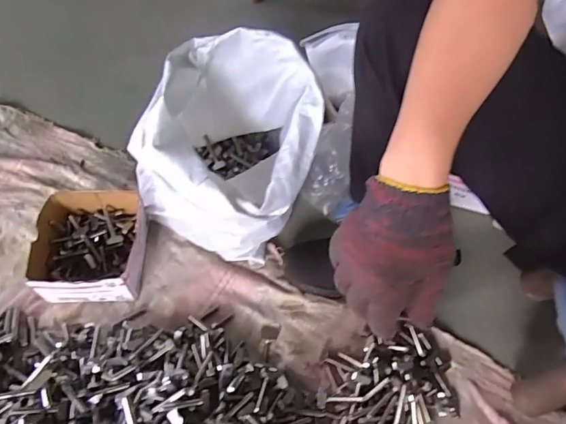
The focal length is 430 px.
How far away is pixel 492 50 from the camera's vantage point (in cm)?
34.2

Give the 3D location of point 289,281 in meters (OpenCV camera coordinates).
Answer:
(0.009, 0.106, 0.657)

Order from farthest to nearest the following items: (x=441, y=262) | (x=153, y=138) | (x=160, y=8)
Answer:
(x=160, y=8) > (x=153, y=138) > (x=441, y=262)

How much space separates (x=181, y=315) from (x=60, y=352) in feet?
0.53

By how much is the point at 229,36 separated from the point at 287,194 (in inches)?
9.48

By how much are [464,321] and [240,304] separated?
1.107 ft

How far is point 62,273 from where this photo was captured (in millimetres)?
627

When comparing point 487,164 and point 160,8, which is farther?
point 160,8

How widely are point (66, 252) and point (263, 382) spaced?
352 millimetres

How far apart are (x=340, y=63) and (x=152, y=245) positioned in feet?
1.64

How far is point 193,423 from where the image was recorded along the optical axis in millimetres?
530

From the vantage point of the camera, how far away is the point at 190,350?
0.58 meters

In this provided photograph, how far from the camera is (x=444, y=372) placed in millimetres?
597

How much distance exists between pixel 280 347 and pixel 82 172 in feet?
1.49

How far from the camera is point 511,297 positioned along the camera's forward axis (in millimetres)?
668

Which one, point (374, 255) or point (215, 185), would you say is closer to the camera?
point (374, 255)

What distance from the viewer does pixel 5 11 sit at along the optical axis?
1378mm

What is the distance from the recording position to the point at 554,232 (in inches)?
17.02

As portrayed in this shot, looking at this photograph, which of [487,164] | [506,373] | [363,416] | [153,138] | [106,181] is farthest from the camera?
[106,181]

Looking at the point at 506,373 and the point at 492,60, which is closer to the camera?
the point at 492,60

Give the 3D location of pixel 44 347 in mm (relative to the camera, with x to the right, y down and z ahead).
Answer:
(-323, 183, 578)

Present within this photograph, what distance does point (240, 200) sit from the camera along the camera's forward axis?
50.1cm

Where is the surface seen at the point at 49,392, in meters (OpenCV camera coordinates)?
(-0.290, 0.225, 0.532)
